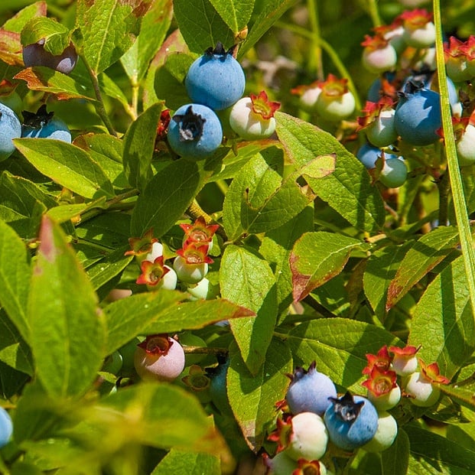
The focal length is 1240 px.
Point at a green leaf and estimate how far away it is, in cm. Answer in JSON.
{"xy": [63, 318], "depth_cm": 14.1}
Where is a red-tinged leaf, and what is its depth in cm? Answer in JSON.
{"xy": [421, 261], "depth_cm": 18.1}
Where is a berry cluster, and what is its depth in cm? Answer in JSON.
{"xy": [420, 103], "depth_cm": 19.0}
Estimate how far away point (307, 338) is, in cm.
18.4
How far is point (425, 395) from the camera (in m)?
0.171
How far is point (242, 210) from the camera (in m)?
0.186
